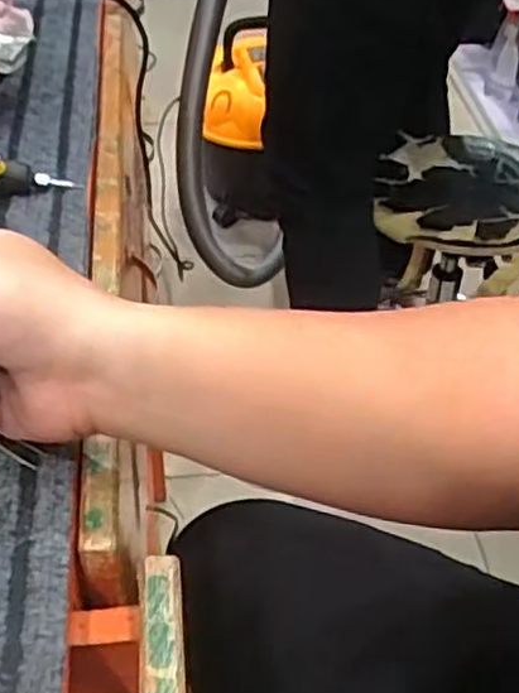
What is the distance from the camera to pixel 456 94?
234.8 centimetres

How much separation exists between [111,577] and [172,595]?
3.9 centimetres

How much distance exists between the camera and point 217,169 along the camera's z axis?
190.7 cm

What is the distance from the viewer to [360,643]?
19.88 inches

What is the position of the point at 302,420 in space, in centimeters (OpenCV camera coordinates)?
(1.9, 3.4, 36.7)

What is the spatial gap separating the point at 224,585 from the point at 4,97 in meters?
0.420

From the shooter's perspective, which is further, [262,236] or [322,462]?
[262,236]

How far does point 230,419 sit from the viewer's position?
1.179 feet

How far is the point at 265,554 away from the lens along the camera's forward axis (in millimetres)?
560

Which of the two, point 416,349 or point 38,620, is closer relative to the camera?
point 38,620

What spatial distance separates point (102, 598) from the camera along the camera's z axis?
0.383 meters

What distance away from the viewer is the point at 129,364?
34.5 cm

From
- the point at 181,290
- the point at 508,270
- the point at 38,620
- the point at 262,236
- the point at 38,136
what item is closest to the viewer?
the point at 38,620

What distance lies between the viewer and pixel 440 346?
37.5 centimetres

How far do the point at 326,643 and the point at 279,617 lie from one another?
0.111 ft

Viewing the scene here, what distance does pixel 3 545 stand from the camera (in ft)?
1.180

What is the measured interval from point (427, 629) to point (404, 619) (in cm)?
1.5

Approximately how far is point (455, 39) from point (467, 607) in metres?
1.000

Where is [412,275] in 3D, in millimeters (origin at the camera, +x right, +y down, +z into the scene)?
(280, -127, 1536)

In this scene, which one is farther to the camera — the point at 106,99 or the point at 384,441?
the point at 106,99

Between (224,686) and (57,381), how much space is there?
0.243m

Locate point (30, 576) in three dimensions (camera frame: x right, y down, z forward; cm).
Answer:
(-9.8, 9.9, 34.9)

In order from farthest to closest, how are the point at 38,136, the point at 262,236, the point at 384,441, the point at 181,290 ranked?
the point at 262,236 > the point at 181,290 > the point at 38,136 > the point at 384,441
